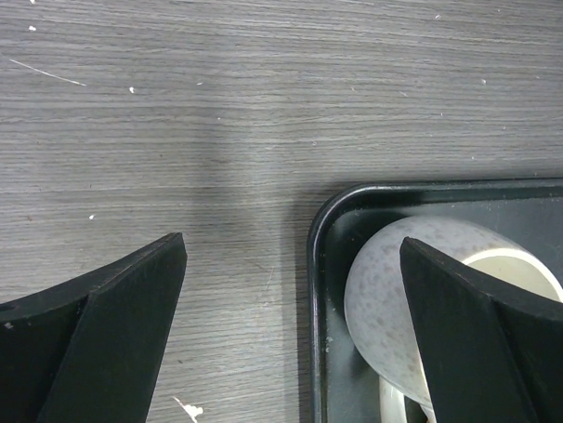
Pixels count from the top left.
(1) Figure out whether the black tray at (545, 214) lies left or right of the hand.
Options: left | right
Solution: right
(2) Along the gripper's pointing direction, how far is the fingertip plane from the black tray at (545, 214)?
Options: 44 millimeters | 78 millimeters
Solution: 78 millimeters
